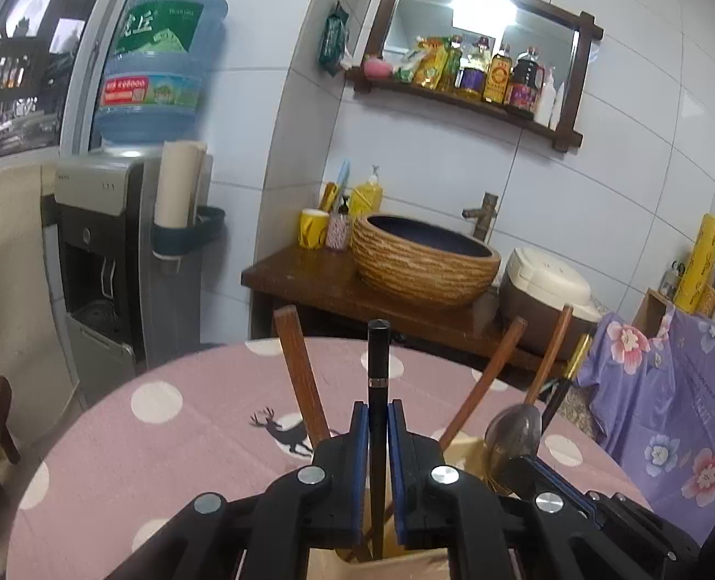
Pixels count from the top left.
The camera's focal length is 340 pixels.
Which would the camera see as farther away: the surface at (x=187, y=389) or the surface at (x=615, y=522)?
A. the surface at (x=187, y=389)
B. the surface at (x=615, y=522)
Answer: A. the surface at (x=187, y=389)
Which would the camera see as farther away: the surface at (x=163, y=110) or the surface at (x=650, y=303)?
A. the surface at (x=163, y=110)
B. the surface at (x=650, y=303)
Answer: B. the surface at (x=650, y=303)
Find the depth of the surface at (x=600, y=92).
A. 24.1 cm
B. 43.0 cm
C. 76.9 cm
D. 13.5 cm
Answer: C. 76.9 cm
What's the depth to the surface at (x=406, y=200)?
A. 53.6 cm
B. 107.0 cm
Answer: B. 107.0 cm
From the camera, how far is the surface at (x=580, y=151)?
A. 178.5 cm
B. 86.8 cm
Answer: B. 86.8 cm
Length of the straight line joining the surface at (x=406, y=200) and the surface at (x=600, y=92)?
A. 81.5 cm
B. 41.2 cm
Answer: A. 81.5 cm
